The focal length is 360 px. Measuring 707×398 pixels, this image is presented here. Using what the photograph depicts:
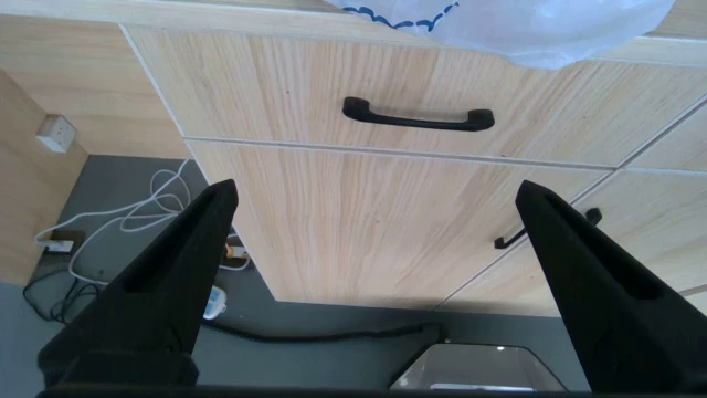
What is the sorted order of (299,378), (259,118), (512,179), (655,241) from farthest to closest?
1. (299,378)
2. (655,241)
3. (512,179)
4. (259,118)

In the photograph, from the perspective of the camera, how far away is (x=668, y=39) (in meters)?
0.223

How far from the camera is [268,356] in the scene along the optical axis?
87.9 centimetres

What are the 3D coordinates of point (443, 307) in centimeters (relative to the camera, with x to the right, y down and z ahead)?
(22.4, 25.5, 89.8)

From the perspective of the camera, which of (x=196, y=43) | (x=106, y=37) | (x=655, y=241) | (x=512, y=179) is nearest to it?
(x=196, y=43)

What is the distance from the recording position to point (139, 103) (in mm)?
875

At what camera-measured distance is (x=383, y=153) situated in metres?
0.346

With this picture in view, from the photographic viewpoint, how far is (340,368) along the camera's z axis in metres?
0.876

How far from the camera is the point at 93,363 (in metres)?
0.065

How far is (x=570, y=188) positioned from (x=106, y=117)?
1031 millimetres

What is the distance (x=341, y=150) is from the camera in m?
0.345

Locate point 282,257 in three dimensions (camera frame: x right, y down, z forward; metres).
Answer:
(-0.117, 0.088, 0.609)

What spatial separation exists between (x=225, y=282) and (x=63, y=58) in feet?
1.998

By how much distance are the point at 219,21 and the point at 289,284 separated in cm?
60.9

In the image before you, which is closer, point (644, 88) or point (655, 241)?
point (644, 88)

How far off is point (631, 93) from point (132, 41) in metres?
0.354

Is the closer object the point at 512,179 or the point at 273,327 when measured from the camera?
the point at 512,179

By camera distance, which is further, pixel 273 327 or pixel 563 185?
pixel 273 327

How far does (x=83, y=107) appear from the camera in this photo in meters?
0.896

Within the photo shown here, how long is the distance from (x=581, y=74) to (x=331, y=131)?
191 millimetres

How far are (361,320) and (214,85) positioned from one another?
76.3 centimetres

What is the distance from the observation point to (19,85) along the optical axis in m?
0.845

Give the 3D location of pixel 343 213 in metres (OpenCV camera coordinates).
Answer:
(-0.012, 0.012, 0.462)
